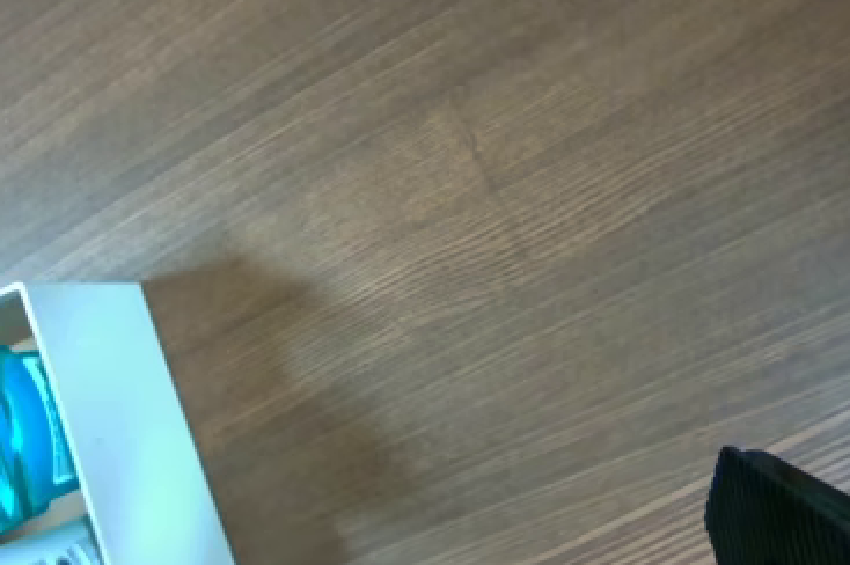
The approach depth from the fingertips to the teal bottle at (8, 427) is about 16.5 centimeters.
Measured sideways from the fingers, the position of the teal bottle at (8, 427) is 14.7 centimeters to the left.
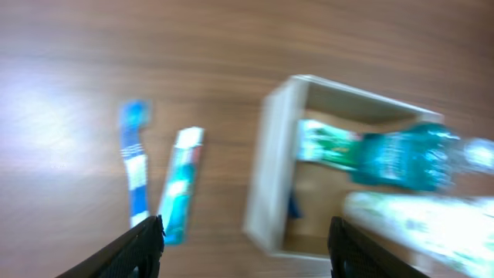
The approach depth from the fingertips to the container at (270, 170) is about 16.2 centimeters.
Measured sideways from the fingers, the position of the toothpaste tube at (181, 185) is 8.2 centimeters to the left.
